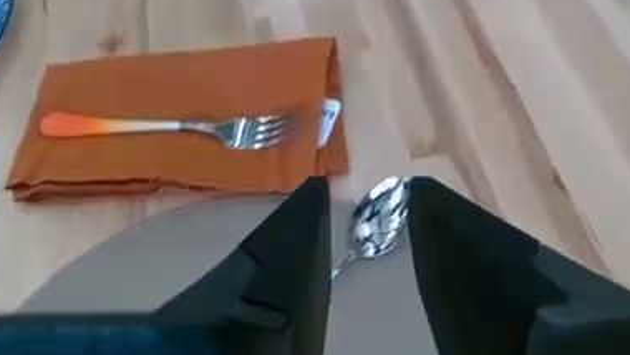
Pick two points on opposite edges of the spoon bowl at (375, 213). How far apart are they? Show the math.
Actual span: about 3.2 cm
Opposite edges: (351, 220), (400, 237)
Span in the image = sqrt((400 - 351)^2 + (237 - 220)^2) = 52 px
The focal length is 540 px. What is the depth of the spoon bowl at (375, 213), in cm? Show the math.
Depth = focal length * actual span / span in the image = 540 * 3.2 / 52 = 33.2 cm
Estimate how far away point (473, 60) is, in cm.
40.4
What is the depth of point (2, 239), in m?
0.360
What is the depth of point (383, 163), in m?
0.363
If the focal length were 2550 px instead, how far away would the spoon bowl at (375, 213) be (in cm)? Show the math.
Depth = focal length * actual span / span in the image = 2550 * 3.2 / 52 = 156.9 cm
